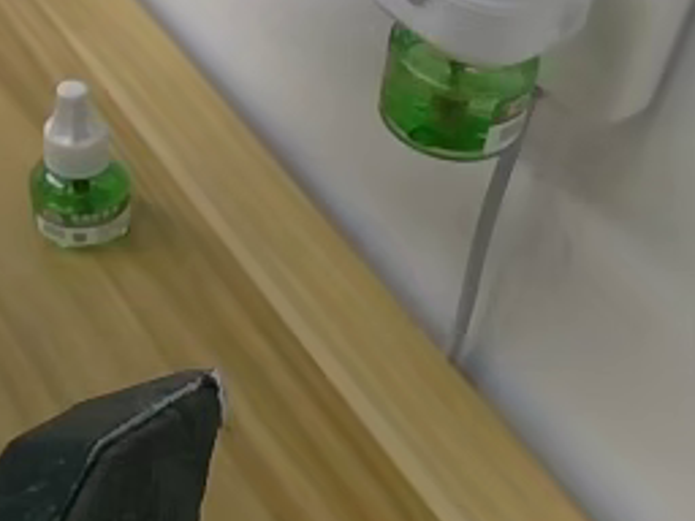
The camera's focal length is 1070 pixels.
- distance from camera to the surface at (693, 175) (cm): 35.9
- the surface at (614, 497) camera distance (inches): 17.9
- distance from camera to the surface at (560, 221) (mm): 440
